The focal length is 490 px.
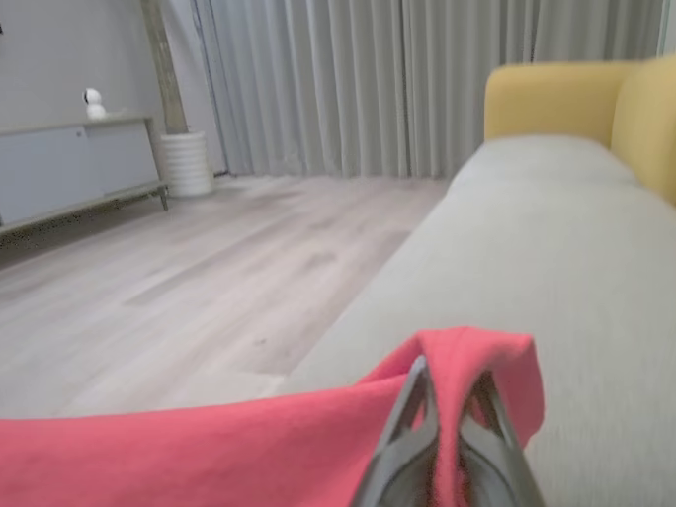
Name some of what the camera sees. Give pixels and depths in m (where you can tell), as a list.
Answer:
- garment (107, 471)
- grey sofa seat (649, 349): 0.395 m

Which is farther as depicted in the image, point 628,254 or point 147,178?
point 147,178

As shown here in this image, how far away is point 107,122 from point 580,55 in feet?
8.642

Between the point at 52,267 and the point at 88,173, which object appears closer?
the point at 52,267

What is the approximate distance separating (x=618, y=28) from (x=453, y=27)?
1.004m

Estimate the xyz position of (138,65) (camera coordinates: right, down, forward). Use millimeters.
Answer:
(-1127, -1072, 3297)

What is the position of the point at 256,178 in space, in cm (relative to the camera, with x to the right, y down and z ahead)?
(-56.7, -52.8, 386.0)

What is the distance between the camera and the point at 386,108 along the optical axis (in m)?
3.503

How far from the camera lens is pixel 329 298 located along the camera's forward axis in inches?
60.81

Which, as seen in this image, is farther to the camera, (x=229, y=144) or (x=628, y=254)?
(x=229, y=144)

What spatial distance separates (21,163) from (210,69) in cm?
195.4

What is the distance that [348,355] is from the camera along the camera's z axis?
0.484 meters

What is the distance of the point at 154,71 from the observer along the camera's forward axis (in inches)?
133.79

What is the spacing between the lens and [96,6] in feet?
9.985

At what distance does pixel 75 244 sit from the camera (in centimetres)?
246.9

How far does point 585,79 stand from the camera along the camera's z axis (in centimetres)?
217.5

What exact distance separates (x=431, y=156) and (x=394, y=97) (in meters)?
0.452

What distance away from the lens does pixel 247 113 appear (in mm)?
3905
